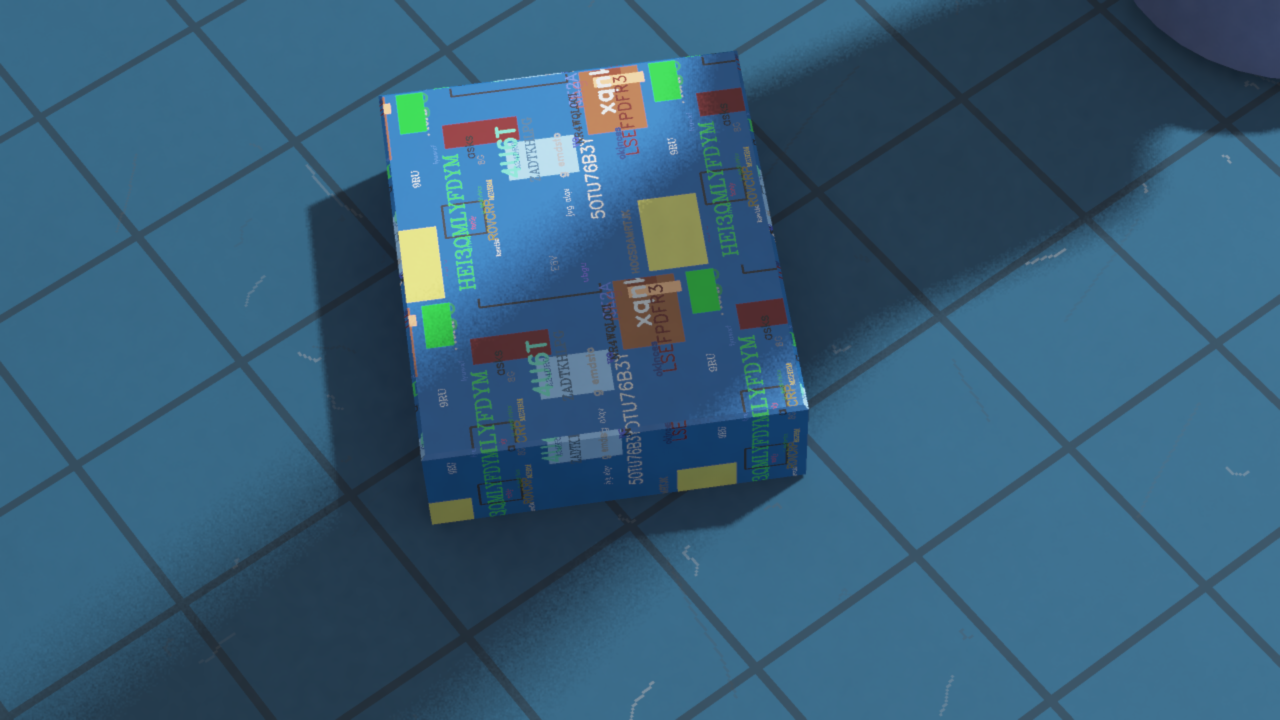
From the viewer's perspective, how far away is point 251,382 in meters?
0.624

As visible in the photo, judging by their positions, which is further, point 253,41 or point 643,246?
point 253,41

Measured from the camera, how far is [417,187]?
2.023ft

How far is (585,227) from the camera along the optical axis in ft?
2.003

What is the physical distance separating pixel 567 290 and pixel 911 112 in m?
0.099

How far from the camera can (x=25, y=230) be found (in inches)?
25.42

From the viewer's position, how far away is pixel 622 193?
24.20 inches

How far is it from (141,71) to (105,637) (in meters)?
0.138

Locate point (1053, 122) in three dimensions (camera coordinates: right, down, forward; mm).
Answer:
(88, -51, 654)

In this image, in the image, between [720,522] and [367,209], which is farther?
[367,209]

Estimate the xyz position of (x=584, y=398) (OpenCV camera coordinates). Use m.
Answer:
(-0.011, 0.007, 0.589)

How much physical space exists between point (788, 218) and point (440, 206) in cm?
7.7

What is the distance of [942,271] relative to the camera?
2.081 feet

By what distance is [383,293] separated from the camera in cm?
63.5

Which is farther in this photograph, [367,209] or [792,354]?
[367,209]

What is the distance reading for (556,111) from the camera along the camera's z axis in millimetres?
626

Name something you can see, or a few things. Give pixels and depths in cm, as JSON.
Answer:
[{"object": "box", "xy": [591, 288], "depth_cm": 60.3}]

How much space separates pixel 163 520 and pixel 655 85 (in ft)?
0.438
